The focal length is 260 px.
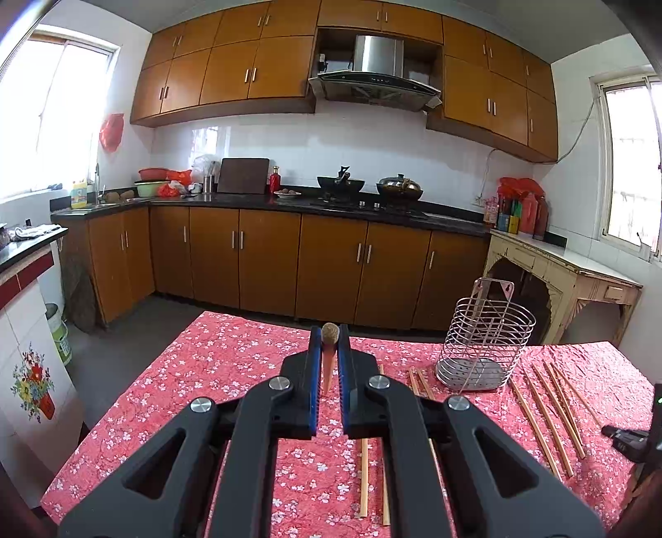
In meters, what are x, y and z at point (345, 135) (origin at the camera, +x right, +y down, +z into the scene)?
(0.114, -1.024, 1.766)

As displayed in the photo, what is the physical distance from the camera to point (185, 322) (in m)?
1.415

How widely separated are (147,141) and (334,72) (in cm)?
188.5

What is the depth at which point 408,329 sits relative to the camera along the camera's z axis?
161.3 cm

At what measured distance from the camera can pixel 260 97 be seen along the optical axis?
1.379 meters

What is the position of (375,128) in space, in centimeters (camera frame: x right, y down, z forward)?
(34.7, -107.9, 173.2)

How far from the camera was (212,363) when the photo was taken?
1.118ft

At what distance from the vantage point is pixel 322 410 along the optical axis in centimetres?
29.4

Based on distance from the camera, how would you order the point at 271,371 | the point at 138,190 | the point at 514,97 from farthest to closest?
1. the point at 138,190
2. the point at 514,97
3. the point at 271,371

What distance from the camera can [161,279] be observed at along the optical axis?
1.622m

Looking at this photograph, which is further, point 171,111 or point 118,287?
point 171,111

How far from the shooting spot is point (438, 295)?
1.512m

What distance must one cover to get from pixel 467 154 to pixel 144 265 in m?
2.632

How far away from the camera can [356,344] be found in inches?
17.62

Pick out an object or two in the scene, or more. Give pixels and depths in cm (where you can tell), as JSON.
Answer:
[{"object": "chopstick", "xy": [328, 356]}, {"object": "wire utensil holder", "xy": [482, 337]}, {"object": "red floral tablecloth", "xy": [206, 364], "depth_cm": 33.6}]

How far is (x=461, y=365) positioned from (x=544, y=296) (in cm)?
141.7

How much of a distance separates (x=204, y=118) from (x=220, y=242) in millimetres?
1255

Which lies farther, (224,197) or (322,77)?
(224,197)
